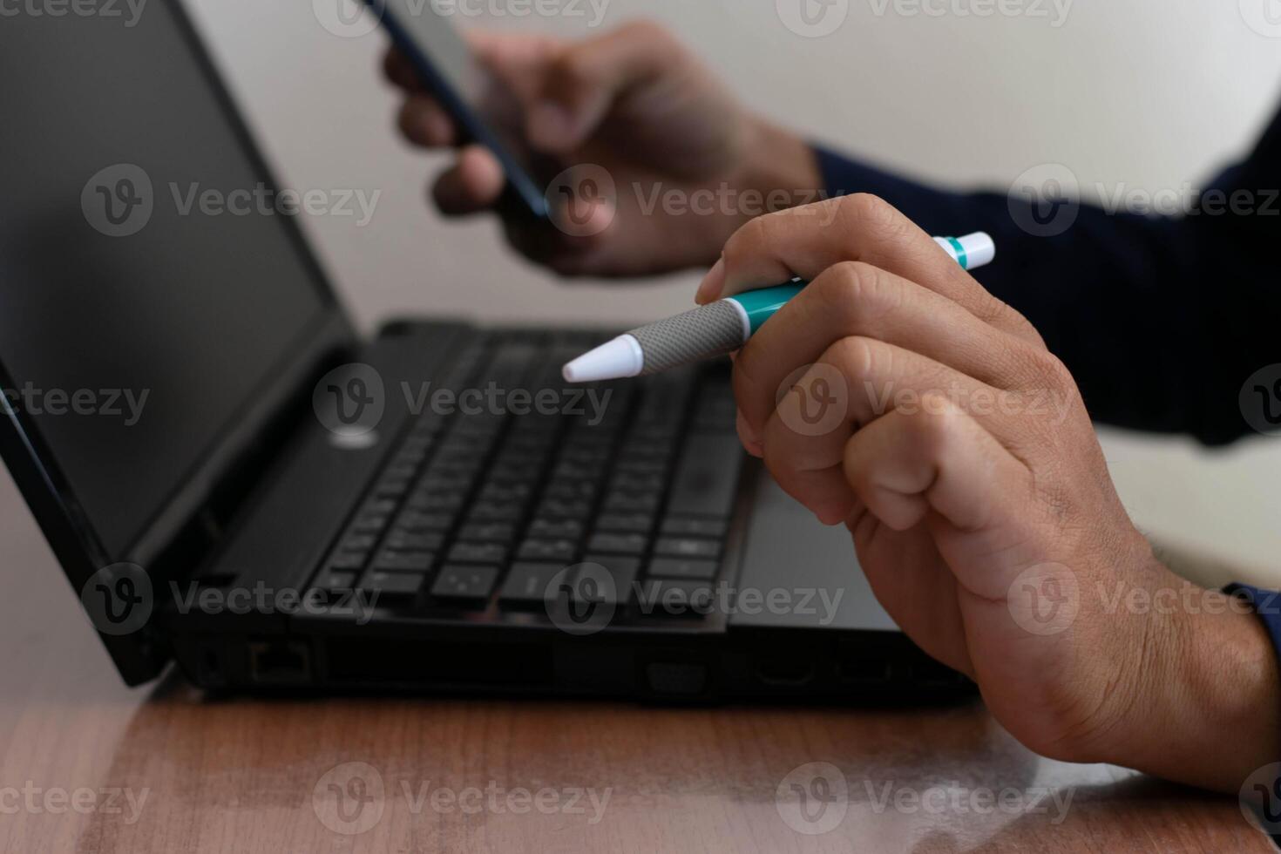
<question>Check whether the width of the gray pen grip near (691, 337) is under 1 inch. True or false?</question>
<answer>true</answer>
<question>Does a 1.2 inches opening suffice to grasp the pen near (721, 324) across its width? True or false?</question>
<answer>true</answer>
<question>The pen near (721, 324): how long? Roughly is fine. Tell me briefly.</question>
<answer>Approximately 5 inches.</answer>
